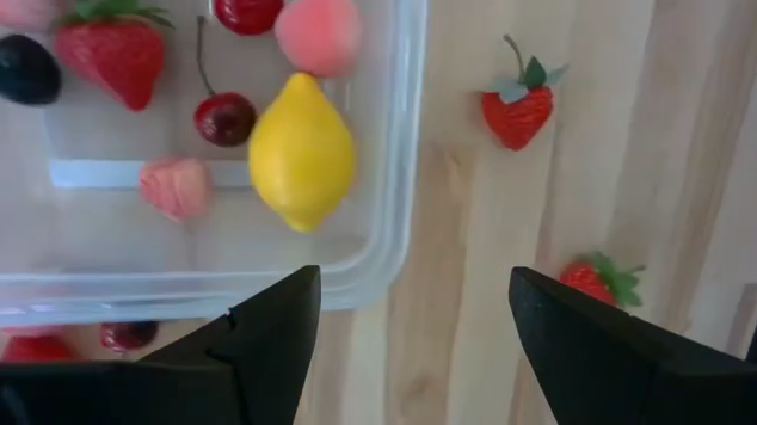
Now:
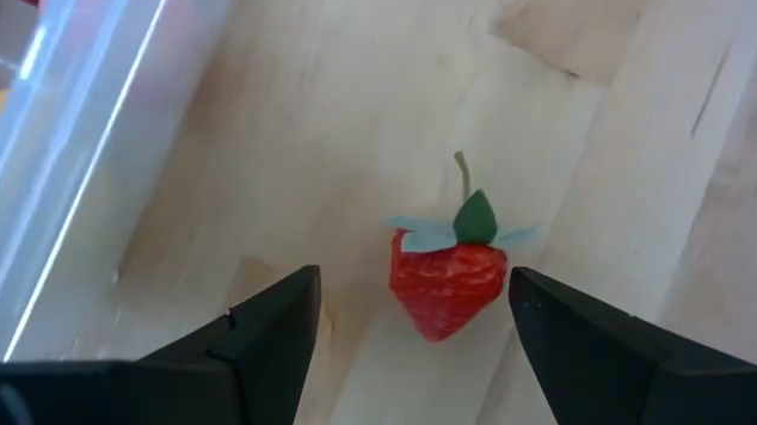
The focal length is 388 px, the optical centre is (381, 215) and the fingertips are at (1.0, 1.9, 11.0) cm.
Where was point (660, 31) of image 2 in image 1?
out of view
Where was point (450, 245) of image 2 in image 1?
[525, 94]
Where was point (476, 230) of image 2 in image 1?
[535, 80]
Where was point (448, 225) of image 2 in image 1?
[515, 84]
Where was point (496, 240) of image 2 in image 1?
[546, 82]
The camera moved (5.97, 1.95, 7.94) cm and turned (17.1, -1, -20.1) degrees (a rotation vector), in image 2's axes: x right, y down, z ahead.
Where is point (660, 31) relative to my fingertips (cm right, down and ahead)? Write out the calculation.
Same point in image 1: out of view, so can't triangulate
Depth ≈ 13.6 cm
Right of the camera = (x - centre x) * depth / focal length = (660 - 381) * 13.6 / 388 = 9.8 cm
Down from the camera = (y - centre y) * depth / focal length = (31 - 215) * 13.6 / 388 = -6.4 cm
From the fingertips = (right, down, depth) - fingertips = (9.8, -6.4, 13.6) - (1.0, 1.9, 11.0) = (8.8, -8.3, 2.6) cm
Would closing now pinch that exact spot? no
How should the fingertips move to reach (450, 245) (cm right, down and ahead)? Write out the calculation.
Same point in image 1: (525, 94)
Lens distortion: small
Corrected for the turn = (525, 94) rotated by (-17.1, 1, 20.1) degrees = (541, 267)
Shift in x = 541 - 450 = 91 px
Pixels from centre = 541 - 381 = 160 px
Depth = (focal length * move right - pixels from centre * move ahead) / shift = (388 * 5.97 - 160 * 7.94) / 91 = (2316.36 - 1270.4) / 91 = 1045.96 / 91 = 11.5 cm
Right of the camera = (x - centre x) * depth / focal length = (450 - 381) * 11.5 / 388 = 2.0 cm
Down from the camera = (y - centre y) * depth / focal length = (245 - 215) * 11.5 / 388 = 0.9 cm
From the fingertips = (right, down, depth) - fingertips = (2.0, 0.9, 11.5) - (1.0, 1.9, 11.0) = (1.0, -1.0, 0.5) cm
Would closing now pinch that exact spot? maybe
